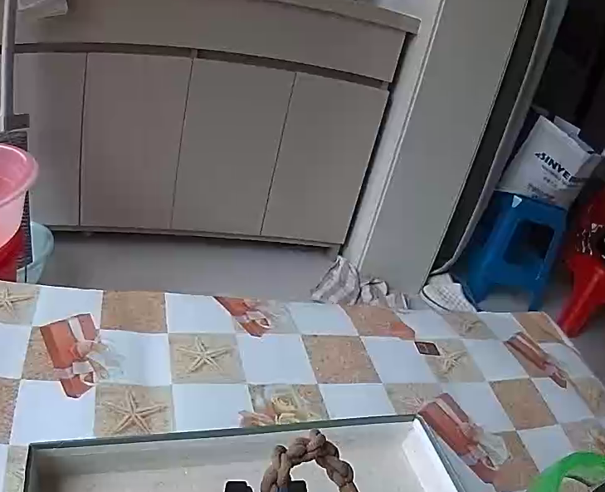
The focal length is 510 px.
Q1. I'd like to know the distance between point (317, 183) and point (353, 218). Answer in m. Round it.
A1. Best guess: 0.19 m.

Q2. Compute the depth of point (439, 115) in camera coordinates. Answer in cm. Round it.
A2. About 143 cm.

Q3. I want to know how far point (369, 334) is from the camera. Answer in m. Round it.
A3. It's about 0.52 m away.

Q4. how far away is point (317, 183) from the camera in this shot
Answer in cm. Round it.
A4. Maybe 161 cm.

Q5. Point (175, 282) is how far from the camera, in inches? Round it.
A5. Approximately 58 in.

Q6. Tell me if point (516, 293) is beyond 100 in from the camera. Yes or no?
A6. No.

